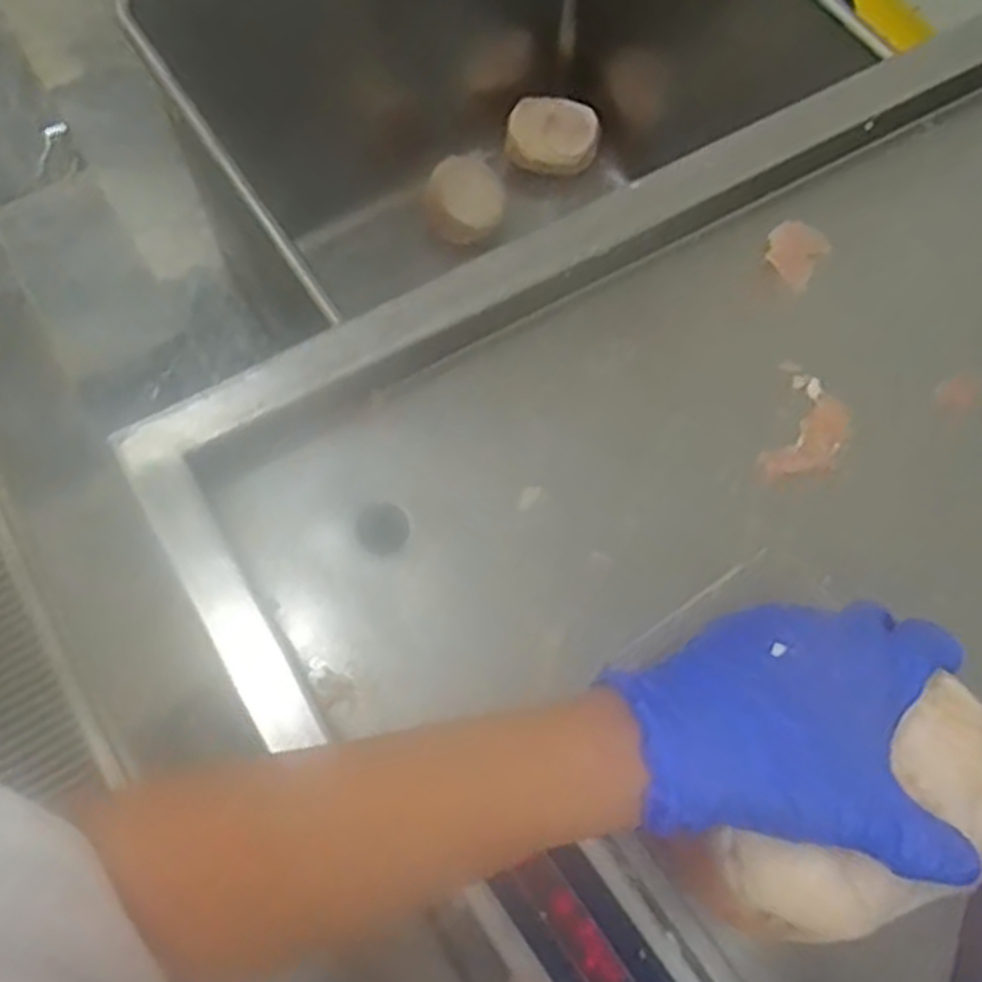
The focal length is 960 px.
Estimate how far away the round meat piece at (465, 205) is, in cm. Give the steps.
Endpoints: (464, 154), (464, 246)
Physical size ≈ 13.8 cm
Apparent size = 246 - 154 = 92 px
Depth = focal length * physical size / apparent size = 960 * 13.8 / 92 = 144.0 cm
